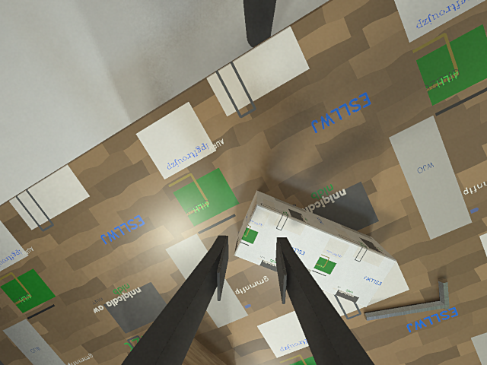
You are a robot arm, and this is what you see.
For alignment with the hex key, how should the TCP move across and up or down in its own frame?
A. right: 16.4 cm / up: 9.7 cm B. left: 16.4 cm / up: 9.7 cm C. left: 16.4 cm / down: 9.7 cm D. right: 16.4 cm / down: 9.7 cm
D
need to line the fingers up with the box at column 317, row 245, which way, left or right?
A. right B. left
A
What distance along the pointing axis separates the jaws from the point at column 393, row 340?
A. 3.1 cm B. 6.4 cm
B
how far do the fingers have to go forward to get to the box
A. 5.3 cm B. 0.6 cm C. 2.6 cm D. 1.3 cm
C
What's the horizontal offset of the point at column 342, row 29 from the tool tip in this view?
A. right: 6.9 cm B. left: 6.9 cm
A
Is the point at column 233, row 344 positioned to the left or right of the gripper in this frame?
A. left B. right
A
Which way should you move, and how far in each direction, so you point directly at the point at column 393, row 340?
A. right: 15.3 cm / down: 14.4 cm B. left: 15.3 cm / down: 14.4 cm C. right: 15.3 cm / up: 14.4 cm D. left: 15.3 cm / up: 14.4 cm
A
